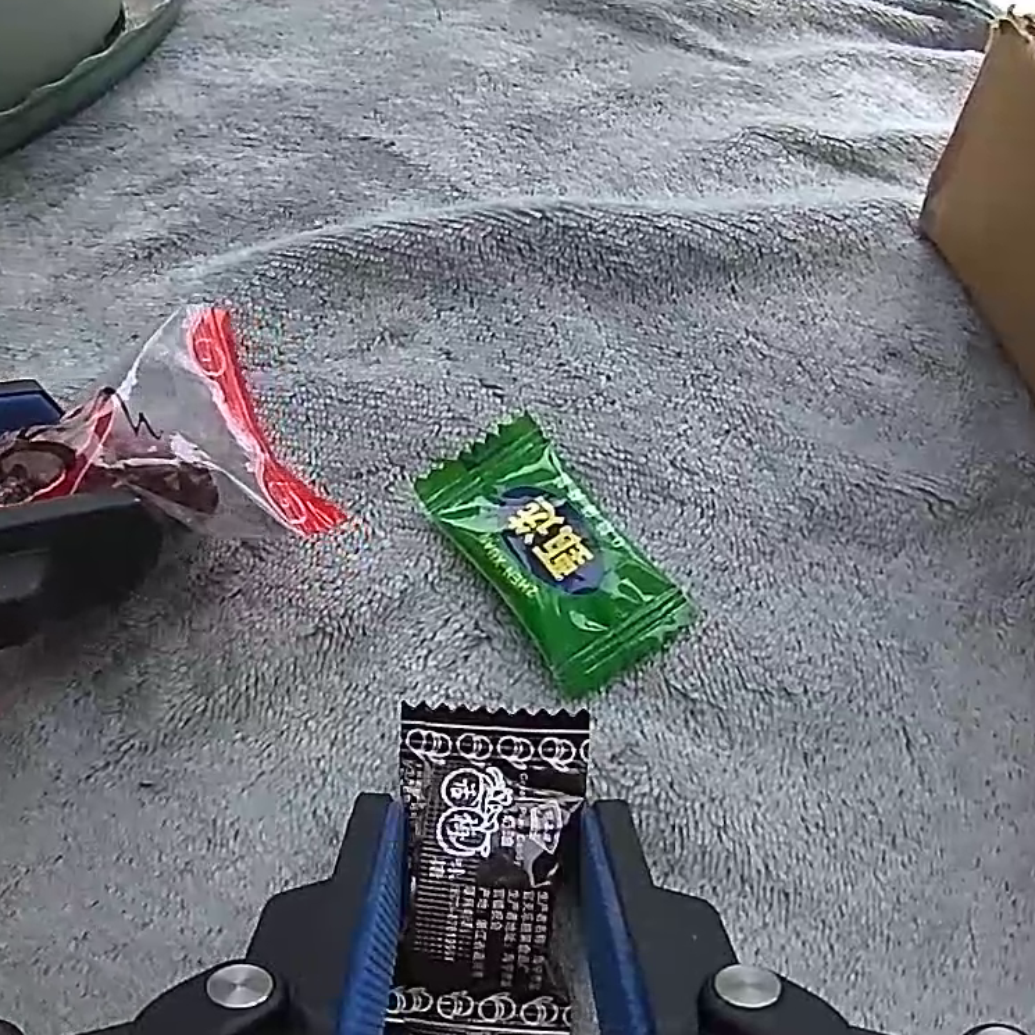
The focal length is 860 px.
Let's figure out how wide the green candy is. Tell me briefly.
About 2.2 centimeters.

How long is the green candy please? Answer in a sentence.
It measures roughly 4.6 centimeters.

